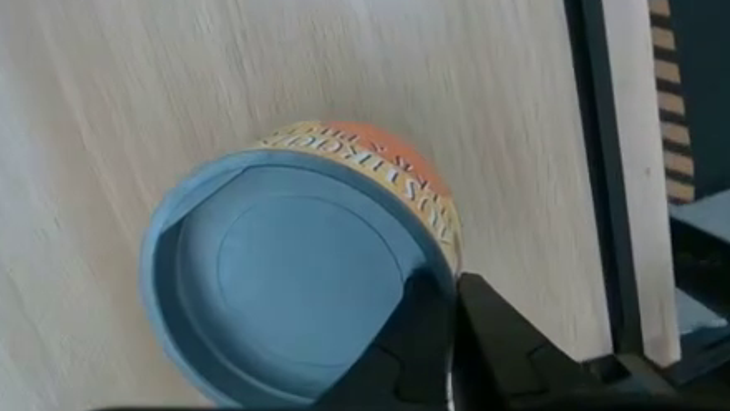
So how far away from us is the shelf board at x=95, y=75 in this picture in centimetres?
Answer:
14.2 centimetres
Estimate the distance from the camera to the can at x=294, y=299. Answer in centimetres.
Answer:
11.6 centimetres
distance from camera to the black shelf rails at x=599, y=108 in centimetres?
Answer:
16.0 centimetres
